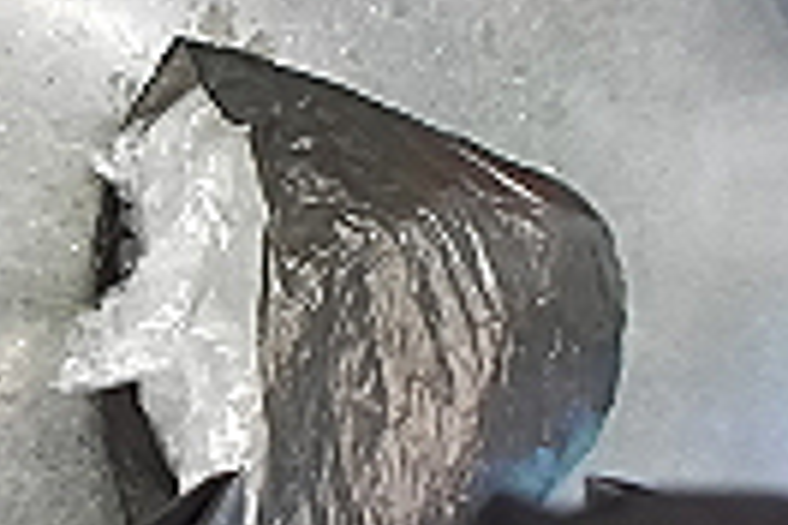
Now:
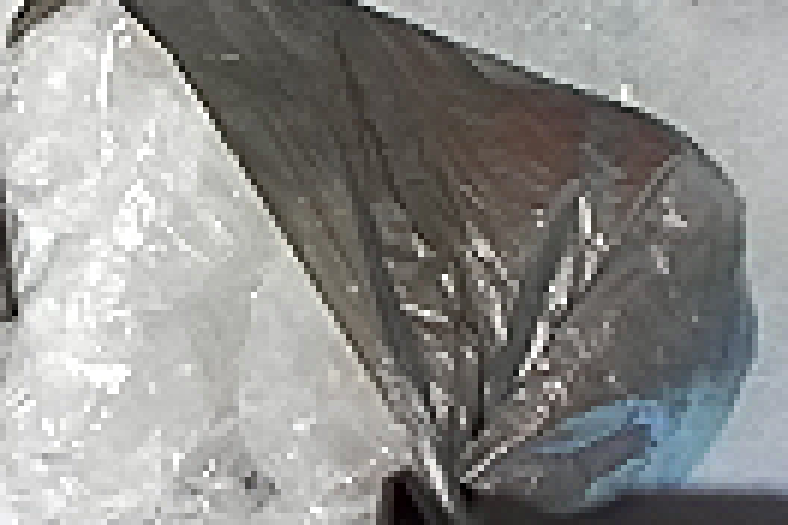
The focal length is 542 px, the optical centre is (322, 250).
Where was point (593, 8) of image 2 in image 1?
[528, 102]
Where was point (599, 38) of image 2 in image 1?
[531, 127]
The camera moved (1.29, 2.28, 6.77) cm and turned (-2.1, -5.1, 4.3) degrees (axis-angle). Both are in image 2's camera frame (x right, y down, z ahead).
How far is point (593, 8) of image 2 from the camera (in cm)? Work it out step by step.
Match in image 1: (528, 102)
Lens distortion: small
Corrected for the turn = (528, 102) rotated by (2.1, 5.1, -4.3) degrees = (575, 57)
Disparity in y = 57 - 8 = 49 px
Pixels from centre = 57 - 250 = -193 px
Depth = (focal length * move down - pixels from centre * move ahead) / disparity = (542 * 2.28 - (-193) * 6.77) / 49 = (1235.76 - (-1306.61)) / 49 = 2542.37 / 49 = 51.9 cm
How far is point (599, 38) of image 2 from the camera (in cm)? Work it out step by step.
Match in image 1: (531, 127)
Lens distortion: small
Corrected for the turn = (531, 127) rotated by (2.1, 5.1, -4.3) degrees = (580, 83)
Disparity in y = 83 - 38 = 45 px
Pixels from centre = 83 - 250 = -167 px
Depth = (focal length * move down - pixels from centre * move ahead) / disparity = (542 * 2.28 - (-167) * 6.77) / 45 = (1235.76 - (-1130.59)) / 45 = 2366.35 / 45 = 52.6 cm
